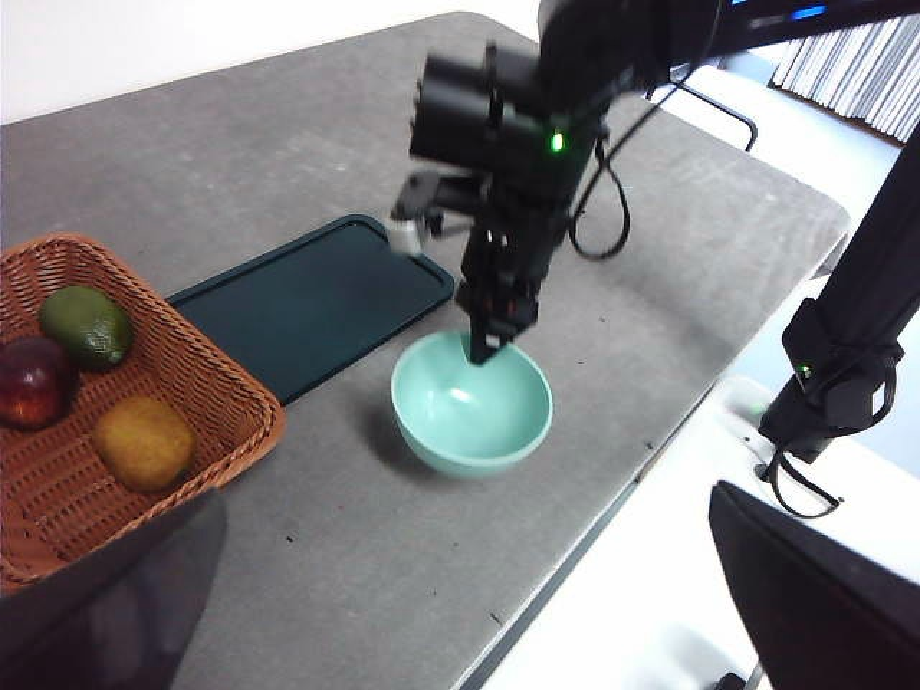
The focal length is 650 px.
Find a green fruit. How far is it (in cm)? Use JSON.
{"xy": [88, 325], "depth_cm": 50.2}
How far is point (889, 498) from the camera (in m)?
0.603
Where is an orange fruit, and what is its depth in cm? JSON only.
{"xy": [144, 442], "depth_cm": 45.0}
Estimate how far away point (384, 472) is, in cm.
52.9
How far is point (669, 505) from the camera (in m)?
0.560
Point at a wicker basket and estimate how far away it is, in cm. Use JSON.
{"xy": [214, 388], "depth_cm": 50.0}
